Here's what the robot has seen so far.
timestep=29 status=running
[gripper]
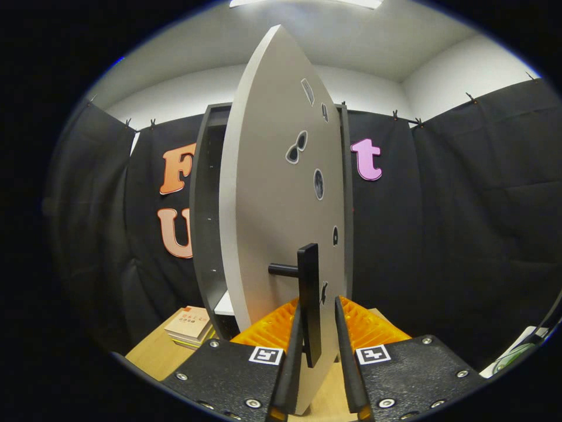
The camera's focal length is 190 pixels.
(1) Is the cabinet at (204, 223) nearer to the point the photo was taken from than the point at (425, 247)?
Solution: Yes
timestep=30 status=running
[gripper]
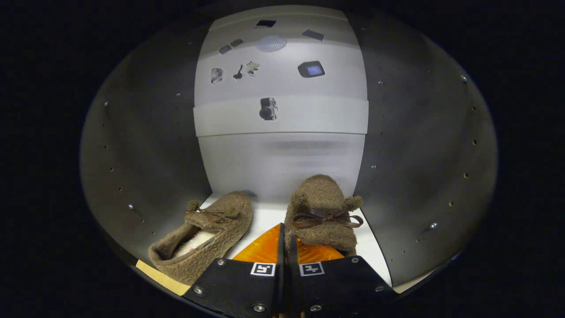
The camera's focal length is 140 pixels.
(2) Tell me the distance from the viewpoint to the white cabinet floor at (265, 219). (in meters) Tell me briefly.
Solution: About 0.256m.
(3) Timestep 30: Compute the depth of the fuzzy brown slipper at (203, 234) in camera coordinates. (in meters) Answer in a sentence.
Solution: It's roughly 0.147m from the lens.
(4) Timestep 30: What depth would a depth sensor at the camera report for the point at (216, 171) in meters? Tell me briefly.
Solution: Somewhere near 0.293m.
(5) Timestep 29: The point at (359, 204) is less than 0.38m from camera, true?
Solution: No
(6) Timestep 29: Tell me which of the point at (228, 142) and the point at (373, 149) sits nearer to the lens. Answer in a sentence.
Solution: It's the point at (228, 142).
